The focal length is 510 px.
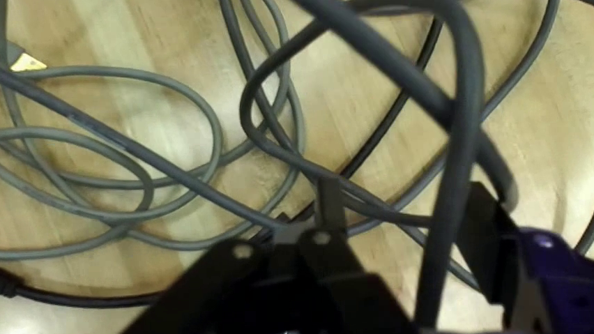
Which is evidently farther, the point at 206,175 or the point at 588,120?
the point at 588,120

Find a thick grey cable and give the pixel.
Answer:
(454,188)

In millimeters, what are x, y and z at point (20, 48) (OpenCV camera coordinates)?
(-145, -62, 273)

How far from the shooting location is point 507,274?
131 mm

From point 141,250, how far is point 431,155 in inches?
6.54

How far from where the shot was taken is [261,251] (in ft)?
0.389

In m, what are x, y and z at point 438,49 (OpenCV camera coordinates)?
(0.081, -0.067, 0.288)

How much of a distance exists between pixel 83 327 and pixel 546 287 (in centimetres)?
24.1

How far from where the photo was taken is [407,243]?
0.280 meters

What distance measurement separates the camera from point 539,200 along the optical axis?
0.932 ft

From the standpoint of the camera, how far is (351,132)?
0.283 meters

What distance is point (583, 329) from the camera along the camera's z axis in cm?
8.6

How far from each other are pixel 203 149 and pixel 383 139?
0.325ft

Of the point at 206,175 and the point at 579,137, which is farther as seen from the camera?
the point at 579,137

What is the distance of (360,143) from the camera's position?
0.928 ft

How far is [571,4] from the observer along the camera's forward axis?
0.960ft

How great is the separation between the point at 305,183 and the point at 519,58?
14.2 centimetres
